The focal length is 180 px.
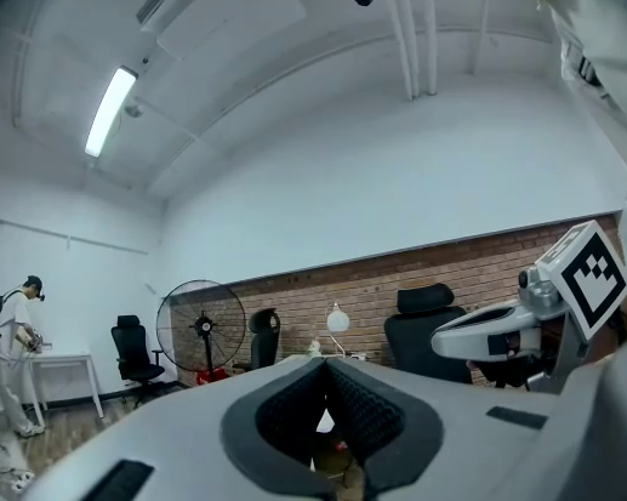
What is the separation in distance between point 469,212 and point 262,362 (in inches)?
67.05

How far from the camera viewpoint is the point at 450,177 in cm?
105.7

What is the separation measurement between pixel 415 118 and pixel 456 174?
62.3 cm

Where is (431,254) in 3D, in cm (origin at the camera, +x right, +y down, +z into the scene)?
(82.7, 1.2, 114.4)

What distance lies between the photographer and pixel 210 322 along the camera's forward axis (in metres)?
1.424

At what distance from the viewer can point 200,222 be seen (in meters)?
2.129

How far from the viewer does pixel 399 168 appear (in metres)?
1.225

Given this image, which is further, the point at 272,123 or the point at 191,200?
the point at 191,200

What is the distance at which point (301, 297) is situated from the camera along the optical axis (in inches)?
59.02

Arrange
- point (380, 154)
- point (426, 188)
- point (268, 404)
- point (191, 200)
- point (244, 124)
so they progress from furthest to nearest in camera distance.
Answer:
point (191, 200) → point (244, 124) → point (380, 154) → point (426, 188) → point (268, 404)

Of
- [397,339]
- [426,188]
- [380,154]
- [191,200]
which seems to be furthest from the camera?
[191,200]

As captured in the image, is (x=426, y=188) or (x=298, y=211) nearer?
(x=426, y=188)

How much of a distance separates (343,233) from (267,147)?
4.444 feet

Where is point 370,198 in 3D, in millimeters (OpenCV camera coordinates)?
(407, -384, 1273)

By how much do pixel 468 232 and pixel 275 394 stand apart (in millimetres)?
1361

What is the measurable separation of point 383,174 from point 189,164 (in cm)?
250.4

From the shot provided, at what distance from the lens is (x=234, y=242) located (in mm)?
1776

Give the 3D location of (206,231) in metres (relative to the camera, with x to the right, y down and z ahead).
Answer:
(-1.265, -0.248, 2.033)

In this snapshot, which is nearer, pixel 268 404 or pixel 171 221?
pixel 268 404

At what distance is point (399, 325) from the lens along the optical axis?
966mm

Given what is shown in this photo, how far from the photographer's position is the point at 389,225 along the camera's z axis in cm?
118.0

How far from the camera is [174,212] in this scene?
8.418 feet

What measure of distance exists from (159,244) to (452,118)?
4.056m
